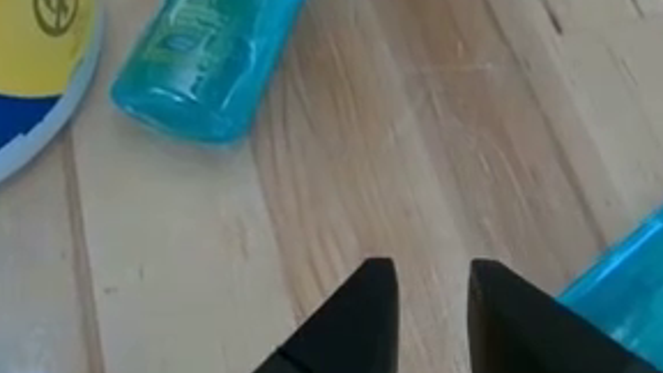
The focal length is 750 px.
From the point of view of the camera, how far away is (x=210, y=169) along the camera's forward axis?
0.191m

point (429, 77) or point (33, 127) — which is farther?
point (429, 77)

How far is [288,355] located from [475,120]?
0.135 meters

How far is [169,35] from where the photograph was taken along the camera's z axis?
0.184 meters

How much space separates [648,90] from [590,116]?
0.064ft

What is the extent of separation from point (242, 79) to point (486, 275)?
0.337ft

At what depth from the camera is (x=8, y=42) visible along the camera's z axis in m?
0.158

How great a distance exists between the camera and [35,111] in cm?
17.7

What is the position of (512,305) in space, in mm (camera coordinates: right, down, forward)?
(21, 14, 88)

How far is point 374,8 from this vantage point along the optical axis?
21.4cm

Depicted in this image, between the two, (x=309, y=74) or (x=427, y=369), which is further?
(x=309, y=74)

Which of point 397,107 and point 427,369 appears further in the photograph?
point 397,107

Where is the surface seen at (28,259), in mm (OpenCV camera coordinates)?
(-72, 17, 180)

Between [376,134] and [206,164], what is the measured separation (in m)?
0.045

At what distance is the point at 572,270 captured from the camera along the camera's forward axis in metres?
0.179

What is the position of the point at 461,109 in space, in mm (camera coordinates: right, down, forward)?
(35, -21, 199)

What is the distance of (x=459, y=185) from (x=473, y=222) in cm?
1.0

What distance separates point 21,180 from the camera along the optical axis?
0.189 metres

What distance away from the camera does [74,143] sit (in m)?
0.194

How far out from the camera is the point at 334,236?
18.3cm

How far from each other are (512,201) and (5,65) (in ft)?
0.401
